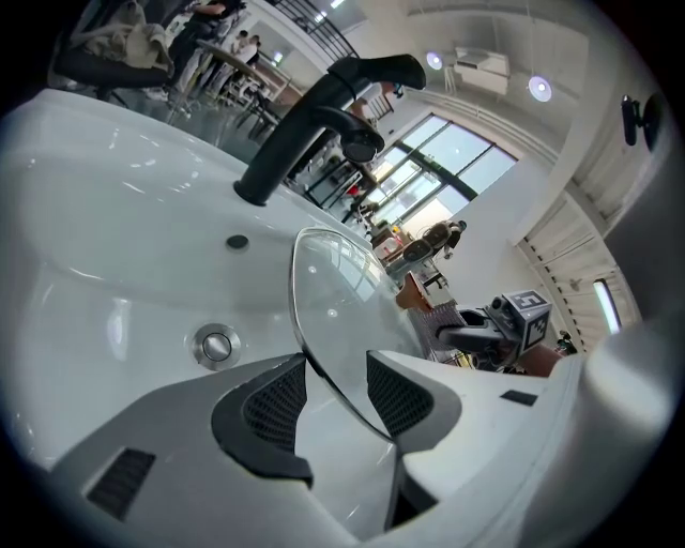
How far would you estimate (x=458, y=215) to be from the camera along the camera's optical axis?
2.974 metres

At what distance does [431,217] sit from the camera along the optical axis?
357.9 centimetres

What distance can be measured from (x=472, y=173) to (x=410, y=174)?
1.700 meters

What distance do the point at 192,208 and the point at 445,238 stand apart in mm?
2642

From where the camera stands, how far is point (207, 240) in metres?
0.114

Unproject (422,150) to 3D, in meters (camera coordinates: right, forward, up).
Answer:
(2.542, 3.898, 3.602)

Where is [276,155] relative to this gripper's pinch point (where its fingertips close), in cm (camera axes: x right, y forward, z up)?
(-6.9, 2.5, 16.6)

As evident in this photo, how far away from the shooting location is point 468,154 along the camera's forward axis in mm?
3083

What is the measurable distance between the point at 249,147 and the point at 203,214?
2324 millimetres

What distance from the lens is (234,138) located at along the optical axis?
140.9 cm

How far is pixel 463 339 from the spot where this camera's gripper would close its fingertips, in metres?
0.182

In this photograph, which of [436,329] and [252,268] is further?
[436,329]

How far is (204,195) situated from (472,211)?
13.834 feet

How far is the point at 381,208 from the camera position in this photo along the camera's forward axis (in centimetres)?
449.5

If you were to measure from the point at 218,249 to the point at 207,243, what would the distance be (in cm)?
1.2

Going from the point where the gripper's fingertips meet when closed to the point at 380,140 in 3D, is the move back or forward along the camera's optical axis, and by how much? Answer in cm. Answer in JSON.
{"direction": "back", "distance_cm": 2.0}

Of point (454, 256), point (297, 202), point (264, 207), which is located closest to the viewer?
point (264, 207)

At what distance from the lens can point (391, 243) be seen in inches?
115.63

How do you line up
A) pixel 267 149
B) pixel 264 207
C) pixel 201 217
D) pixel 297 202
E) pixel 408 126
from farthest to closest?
pixel 408 126 → pixel 297 202 → pixel 264 207 → pixel 267 149 → pixel 201 217

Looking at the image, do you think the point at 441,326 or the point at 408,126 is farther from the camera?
the point at 408,126

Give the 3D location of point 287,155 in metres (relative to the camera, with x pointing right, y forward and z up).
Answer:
(-0.051, 0.139, 0.115)

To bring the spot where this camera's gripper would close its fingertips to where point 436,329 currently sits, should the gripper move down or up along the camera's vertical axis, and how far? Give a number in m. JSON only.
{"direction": "down", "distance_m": 0.034}

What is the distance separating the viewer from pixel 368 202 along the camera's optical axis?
3.857 metres

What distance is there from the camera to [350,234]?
0.364 metres

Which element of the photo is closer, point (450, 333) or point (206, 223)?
point (206, 223)

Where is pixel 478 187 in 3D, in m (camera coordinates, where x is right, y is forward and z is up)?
(3.378, 2.894, 1.960)

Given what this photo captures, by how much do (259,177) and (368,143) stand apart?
11.7 centimetres
